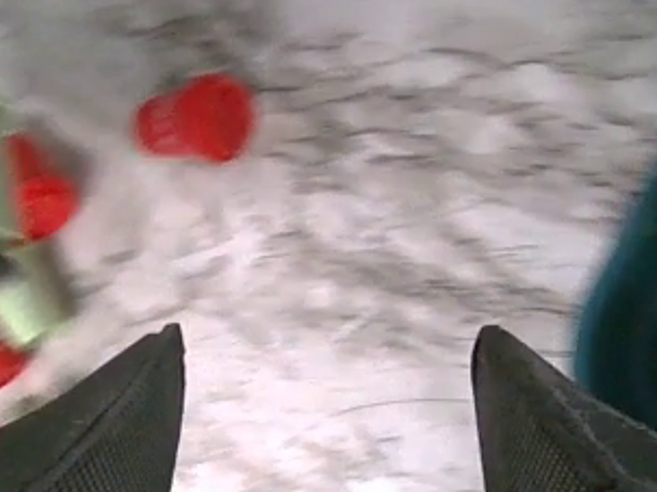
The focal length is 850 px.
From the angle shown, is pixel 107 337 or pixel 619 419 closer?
pixel 619 419

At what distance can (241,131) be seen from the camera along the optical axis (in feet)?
1.15

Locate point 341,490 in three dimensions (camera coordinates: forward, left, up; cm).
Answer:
(33.4, -0.5, -9.6)

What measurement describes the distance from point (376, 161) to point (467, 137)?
0.04 meters

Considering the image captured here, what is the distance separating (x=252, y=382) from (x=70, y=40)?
0.18 m

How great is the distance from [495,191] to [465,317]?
0.05m

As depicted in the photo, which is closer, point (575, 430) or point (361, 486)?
point (575, 430)

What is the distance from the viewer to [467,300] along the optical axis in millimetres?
322

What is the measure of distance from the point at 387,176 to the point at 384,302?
50 mm

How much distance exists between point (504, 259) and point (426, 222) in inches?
1.32

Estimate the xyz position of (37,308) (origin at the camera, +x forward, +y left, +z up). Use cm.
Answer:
(36.8, 12.5, -2.7)

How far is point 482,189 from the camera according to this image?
32.3 cm

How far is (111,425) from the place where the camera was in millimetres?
103

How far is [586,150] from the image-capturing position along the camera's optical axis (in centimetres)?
30.9

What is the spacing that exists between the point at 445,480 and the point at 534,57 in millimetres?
162

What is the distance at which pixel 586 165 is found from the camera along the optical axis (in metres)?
0.31

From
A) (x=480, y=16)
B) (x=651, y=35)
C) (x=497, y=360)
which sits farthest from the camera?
(x=480, y=16)

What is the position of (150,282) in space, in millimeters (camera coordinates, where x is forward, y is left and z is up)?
(374, 78, -16)

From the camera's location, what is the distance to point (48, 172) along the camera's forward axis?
0.37m

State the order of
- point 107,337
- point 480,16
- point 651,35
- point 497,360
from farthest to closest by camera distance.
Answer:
1. point 107,337
2. point 480,16
3. point 651,35
4. point 497,360

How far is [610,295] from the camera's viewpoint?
24.7 cm

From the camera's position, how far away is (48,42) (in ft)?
1.33

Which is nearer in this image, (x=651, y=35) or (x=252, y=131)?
(x=651, y=35)
